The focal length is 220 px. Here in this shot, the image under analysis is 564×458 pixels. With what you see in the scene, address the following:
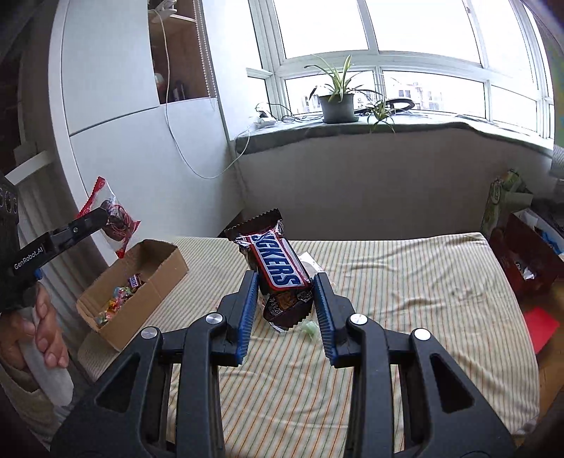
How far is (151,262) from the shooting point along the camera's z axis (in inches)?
18.77

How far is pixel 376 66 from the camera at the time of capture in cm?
104.4

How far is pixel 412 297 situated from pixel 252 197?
782 millimetres

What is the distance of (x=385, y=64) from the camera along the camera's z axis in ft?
3.329

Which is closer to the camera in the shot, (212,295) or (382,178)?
(212,295)

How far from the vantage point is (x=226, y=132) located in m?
0.831

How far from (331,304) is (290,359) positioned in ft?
0.682

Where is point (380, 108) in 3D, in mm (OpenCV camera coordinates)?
(314, -369, 580)

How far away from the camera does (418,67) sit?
0.938 meters

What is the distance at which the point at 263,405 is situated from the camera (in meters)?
0.185

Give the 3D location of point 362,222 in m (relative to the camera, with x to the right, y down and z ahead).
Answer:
(0.317, 0.000, 0.827)

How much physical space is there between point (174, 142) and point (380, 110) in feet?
2.165

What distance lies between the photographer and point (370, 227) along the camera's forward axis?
825mm

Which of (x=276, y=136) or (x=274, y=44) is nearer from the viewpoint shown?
(x=276, y=136)

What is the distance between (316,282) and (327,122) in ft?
2.614

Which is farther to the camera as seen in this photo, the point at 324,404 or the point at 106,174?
the point at 106,174

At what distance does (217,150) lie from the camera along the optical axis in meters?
0.790
